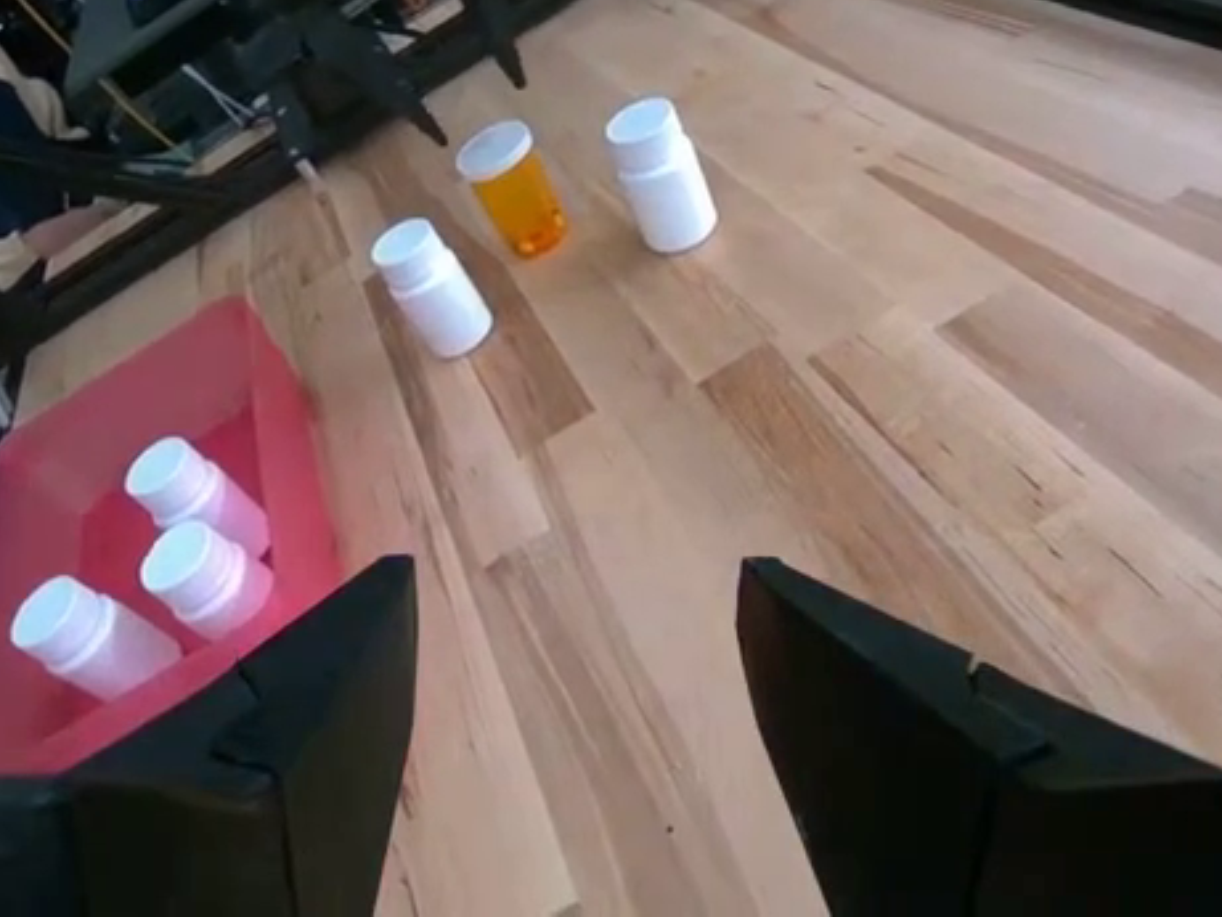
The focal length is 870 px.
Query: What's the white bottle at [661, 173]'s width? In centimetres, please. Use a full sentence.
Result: The white bottle at [661, 173] is approximately 3.8 centimetres in width.
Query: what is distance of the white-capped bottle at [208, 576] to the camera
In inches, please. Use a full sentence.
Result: The estimated depth of the white-capped bottle at [208, 576] from the camera is 14.0 inches.
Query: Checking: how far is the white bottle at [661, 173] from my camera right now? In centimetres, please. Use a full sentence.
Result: The camera is separated from the white bottle at [661, 173] by 42.5 centimetres.
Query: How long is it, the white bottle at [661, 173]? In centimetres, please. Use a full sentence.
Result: The overall length of the white bottle at [661, 173] works out to 7.8 centimetres.
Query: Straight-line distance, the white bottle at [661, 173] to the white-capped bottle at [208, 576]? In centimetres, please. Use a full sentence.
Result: The actual distance between the white bottle at [661, 173] and the white-capped bottle at [208, 576] is close to 28.3 centimetres.
